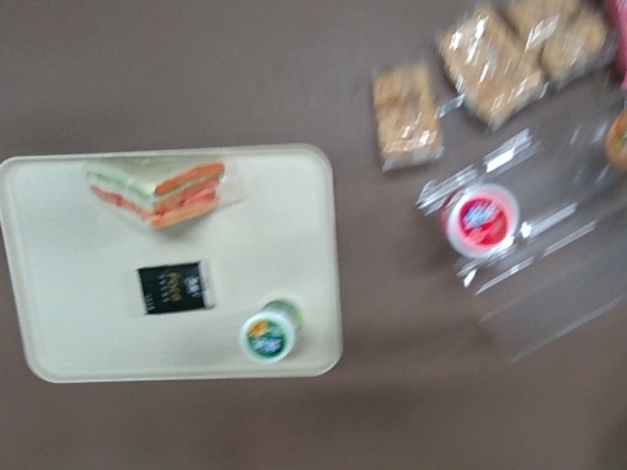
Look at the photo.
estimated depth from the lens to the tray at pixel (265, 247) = 582mm
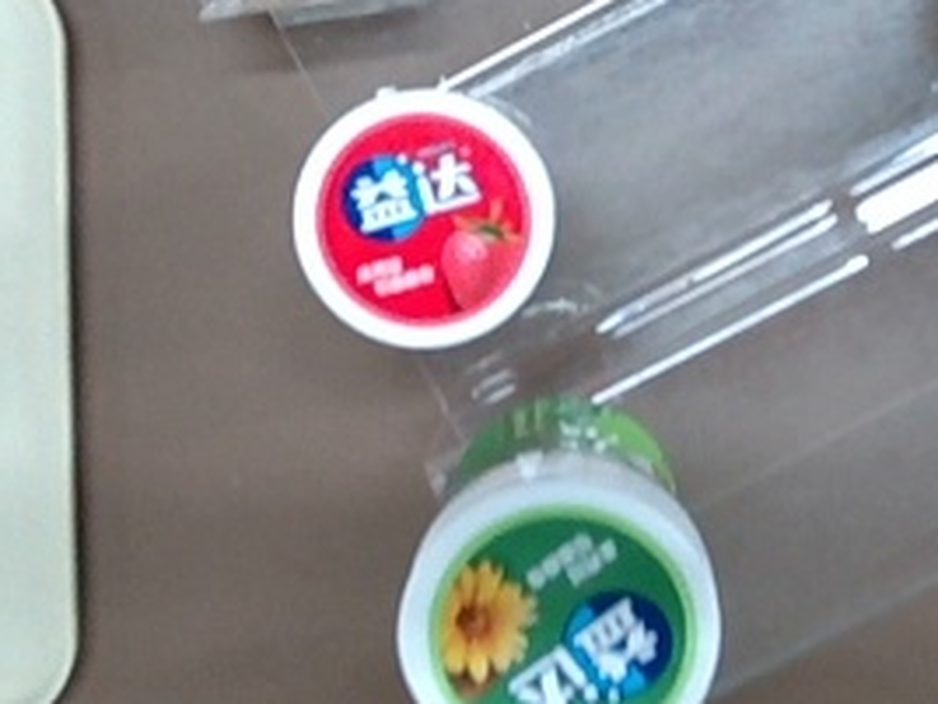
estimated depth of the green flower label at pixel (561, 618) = 226mm
